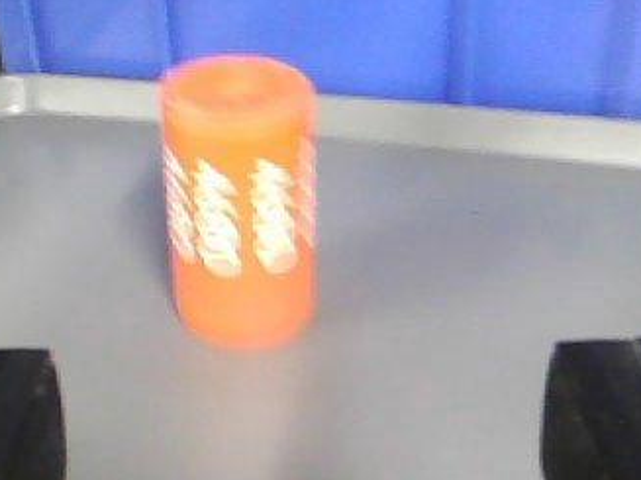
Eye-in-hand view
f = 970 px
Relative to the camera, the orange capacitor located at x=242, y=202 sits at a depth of 29.1 cm.
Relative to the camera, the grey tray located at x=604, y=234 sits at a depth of 37.1 cm.
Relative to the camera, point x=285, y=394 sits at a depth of 30.2 cm.
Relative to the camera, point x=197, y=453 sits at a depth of 28.4 cm.
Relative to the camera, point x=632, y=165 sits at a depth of 41.3 cm.
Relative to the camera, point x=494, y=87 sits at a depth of 43.4 cm.
